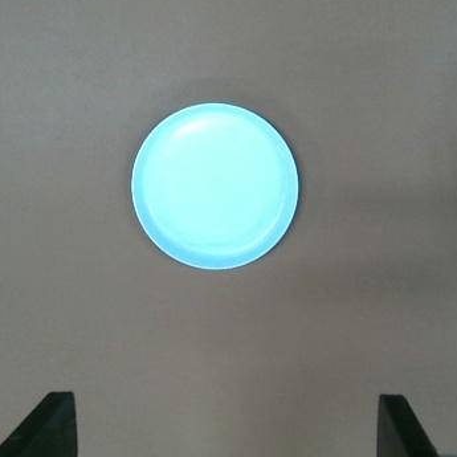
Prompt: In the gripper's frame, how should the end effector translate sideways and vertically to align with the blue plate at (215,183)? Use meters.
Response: Left: 0.040 m, up: 0.077 m.

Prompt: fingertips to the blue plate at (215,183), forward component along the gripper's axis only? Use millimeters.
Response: About 432 mm.

